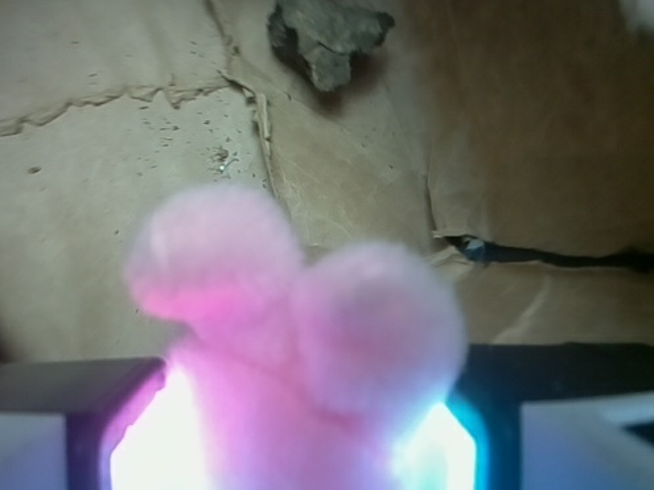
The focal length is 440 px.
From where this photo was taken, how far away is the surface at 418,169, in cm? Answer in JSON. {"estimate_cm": 21}
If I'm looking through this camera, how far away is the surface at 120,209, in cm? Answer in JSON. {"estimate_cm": 17}
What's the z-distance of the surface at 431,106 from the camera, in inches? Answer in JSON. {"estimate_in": 8}
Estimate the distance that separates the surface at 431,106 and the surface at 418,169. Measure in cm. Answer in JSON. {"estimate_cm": 3}
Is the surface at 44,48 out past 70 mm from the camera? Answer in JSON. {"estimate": true}
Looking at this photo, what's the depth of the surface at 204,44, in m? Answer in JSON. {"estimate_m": 0.19}
